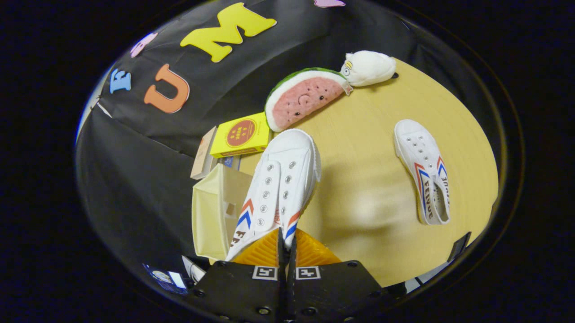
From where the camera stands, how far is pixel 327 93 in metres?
0.37

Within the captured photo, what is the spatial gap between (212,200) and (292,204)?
0.42 m

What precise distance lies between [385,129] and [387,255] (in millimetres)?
323

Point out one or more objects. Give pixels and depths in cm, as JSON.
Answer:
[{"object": "watermelon plush", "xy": [302, 96], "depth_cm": 37.4}, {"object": "yellow carton", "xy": [240, 134], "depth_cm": 51.6}, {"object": "white canvas shoe", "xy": [276, 189], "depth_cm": 14.1}, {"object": "storage box", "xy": [214, 215], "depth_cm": 40.1}, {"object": "table", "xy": [359, 147], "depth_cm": 31.4}, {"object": "white plush toy", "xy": [369, 67], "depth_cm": 27.1}]

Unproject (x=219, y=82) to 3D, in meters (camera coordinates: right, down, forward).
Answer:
(-0.350, -0.458, 0.530)

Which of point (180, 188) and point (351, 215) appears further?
point (180, 188)

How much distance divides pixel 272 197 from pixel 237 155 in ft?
1.56

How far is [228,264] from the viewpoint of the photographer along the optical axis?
2.40 inches

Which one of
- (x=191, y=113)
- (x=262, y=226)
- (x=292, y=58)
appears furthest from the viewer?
(x=191, y=113)

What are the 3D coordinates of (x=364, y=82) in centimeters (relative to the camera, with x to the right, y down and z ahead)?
(22.0, -28.3, 32.6)

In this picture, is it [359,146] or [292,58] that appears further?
[292,58]

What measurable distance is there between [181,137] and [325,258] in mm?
1097

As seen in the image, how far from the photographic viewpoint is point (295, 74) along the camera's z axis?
35.5cm

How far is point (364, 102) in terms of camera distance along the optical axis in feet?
1.16

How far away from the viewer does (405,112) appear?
0.864 ft

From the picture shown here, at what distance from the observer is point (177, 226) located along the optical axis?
687 millimetres

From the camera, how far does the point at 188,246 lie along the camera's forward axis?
68.1 centimetres

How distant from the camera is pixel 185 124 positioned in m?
0.70
